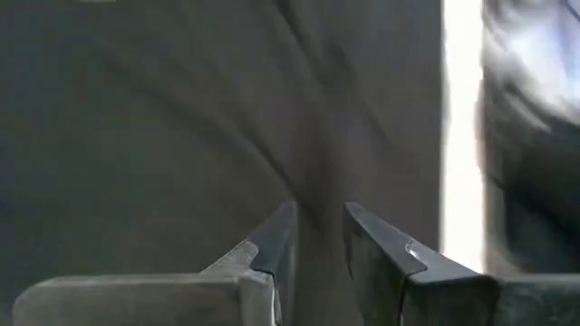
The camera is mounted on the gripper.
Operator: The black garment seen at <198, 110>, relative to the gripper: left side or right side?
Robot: left
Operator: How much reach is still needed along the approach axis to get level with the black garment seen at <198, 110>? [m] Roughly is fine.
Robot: 0.17 m
